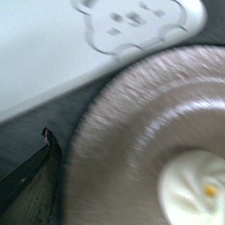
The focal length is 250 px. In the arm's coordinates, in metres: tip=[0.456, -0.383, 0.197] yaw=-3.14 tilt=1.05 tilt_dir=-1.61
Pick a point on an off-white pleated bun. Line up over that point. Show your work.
Off-white pleated bun: pixel (201, 194)
Spot straight below the gripper: (139, 188)
Error right in the picture ≈ 0.044 m
Error up in the picture ≈ -0.005 m
Picture right, in the arm's axes = (cos(yaw), sin(yaw)) = (cos(-3.14), sin(-3.14)) = (-1.000, -0.002)
Picture up, in the arm's axes = (-sin(yaw), cos(yaw)) = (0.002, -1.000)
Move = error right * picture right + error up * picture up = 0.044 * (-1.000, -0.002) + (-0.005) * (0.002, -1.000) = (-0.044, 0.005) m
Goal = tip + move = (0.456, -0.383) + (-0.044, 0.005) = (0.412, -0.378) m
Length of the move = sqrt((-0.044)^2 + 0.005^2) = 0.044 m
Lined up already (within 0.02 m)? 0.044 >= 0.02, so no
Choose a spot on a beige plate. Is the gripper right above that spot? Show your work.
Beige plate: pixel (140, 122)
Spot straight below the gripper: (139, 188)
Error right in the picture ≈ -0.002 m
Error up in the picture ≈ 0.046 m
Picture right, in the arm's axes = (cos(yaw), sin(yaw)) = (cos(-3.14), sin(-3.14)) = (-1.000, -0.002)
Picture up, in the arm's axes = (-sin(yaw), cos(yaw)) = (0.002, -1.000)
Move = error right * picture right + error up * picture up = -0.002 * (-1.000, -0.002) + 0.046 * (0.002, -1.000) = (0.002, -0.046) m
Goal = tip + move = (0.456, -0.383) + (0.002, -0.046) = (0.458, -0.429) m
Length of the move = sqrt(0.002^2 + (-0.046)^2) = 0.046 m
Lined up (within 0.02 m)? 0.046 >= 0.02, so no
